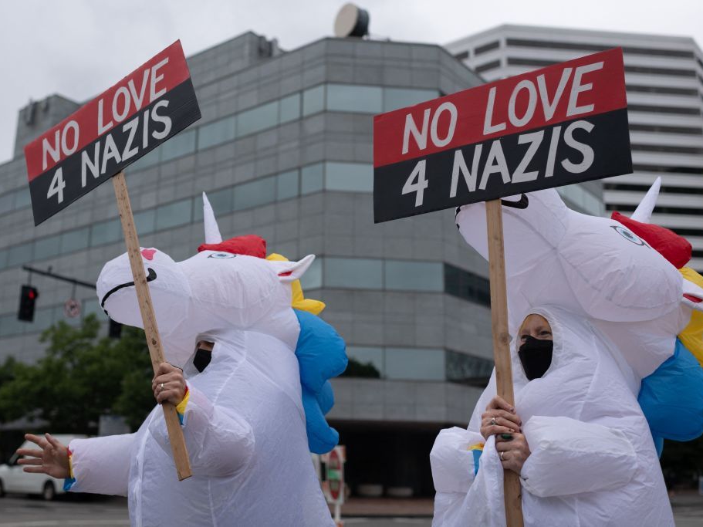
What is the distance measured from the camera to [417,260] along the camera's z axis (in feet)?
82.8

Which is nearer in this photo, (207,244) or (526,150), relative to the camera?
(526,150)

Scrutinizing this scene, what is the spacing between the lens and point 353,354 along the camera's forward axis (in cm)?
2461

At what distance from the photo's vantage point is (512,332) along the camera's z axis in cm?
380

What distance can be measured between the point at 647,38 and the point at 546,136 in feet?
250

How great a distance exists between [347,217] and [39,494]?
1252 centimetres

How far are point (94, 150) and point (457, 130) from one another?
189 cm

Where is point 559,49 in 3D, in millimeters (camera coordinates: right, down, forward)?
(19216, -19790, 69774)

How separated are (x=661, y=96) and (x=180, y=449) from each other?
244ft

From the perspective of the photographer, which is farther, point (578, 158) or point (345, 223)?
point (345, 223)

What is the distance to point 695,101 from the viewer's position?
228 ft

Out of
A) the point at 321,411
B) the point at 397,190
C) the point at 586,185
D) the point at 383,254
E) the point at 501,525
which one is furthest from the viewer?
the point at 586,185

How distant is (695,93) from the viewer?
230 feet

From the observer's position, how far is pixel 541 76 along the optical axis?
10.8ft

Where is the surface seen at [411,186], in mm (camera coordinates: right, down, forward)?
(282, -362, 3527)

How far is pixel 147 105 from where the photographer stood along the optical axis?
149 inches

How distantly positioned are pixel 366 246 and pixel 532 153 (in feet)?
72.1

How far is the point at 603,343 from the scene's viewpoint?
357cm

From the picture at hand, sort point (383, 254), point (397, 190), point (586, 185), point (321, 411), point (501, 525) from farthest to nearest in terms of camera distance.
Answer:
point (586, 185)
point (383, 254)
point (321, 411)
point (397, 190)
point (501, 525)

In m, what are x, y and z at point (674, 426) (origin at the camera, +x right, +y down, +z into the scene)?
(1.52, 0.77, 3.55)

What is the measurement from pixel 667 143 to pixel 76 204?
5421cm

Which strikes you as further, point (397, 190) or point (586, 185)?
point (586, 185)

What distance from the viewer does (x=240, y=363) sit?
3916mm
